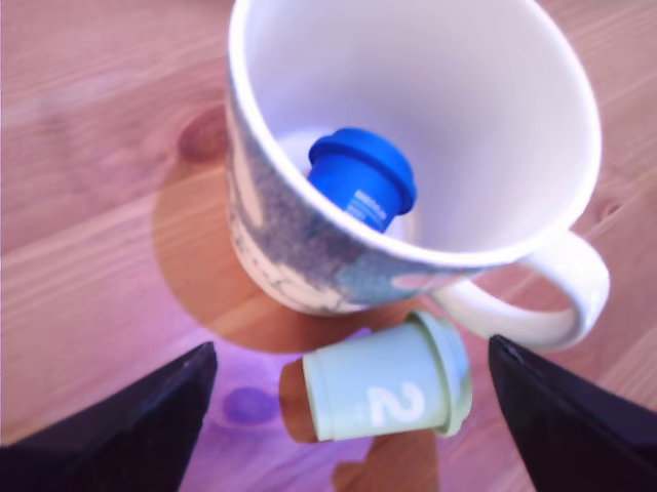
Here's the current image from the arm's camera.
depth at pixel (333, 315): 148 millimetres
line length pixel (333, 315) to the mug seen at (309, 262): 52 millimetres
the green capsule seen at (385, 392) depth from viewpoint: 126 millimetres
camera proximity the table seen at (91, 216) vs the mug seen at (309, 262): the mug
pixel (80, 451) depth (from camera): 75 millimetres
